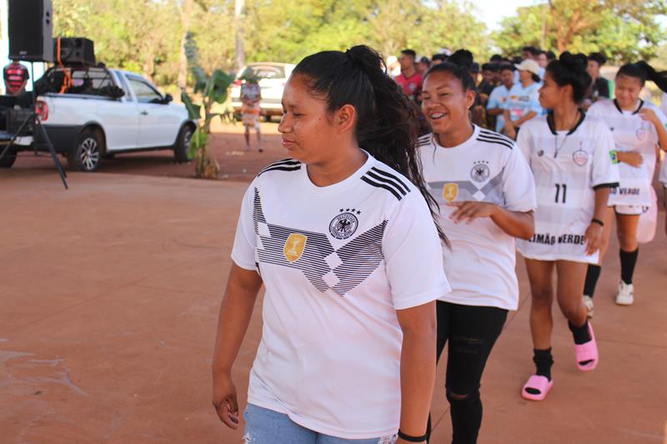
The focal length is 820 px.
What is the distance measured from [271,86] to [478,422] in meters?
23.7

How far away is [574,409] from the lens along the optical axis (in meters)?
4.34

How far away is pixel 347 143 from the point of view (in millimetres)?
2215

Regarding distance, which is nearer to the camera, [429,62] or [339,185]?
[339,185]

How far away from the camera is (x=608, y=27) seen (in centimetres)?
4556

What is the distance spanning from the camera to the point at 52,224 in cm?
892

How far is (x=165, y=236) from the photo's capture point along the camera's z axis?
27.6 feet

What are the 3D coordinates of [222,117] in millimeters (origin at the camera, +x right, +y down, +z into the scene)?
(-1915, -1793, 14133)

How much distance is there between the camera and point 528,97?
36.1ft

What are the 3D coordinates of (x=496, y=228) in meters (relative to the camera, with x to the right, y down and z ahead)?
(0.69, 0.03, 3.46)

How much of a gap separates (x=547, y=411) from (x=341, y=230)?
2648 millimetres

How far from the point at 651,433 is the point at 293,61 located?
4943cm

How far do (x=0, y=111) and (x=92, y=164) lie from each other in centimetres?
167

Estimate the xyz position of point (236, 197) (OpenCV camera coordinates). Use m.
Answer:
(-1.34, -0.35, 11.36)

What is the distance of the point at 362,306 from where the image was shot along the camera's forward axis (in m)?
2.13

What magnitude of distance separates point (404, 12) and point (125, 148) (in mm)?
35401

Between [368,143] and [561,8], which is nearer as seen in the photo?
[368,143]

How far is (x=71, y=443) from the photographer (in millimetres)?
3742

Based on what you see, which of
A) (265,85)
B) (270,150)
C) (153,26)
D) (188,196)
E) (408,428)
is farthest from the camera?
(153,26)

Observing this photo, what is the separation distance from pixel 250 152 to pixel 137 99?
15.5 feet

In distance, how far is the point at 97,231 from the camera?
8.57 m

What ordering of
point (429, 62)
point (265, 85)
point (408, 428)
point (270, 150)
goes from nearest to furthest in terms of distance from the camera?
1. point (408, 428)
2. point (429, 62)
3. point (270, 150)
4. point (265, 85)

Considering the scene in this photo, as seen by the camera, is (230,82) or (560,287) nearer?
(560,287)
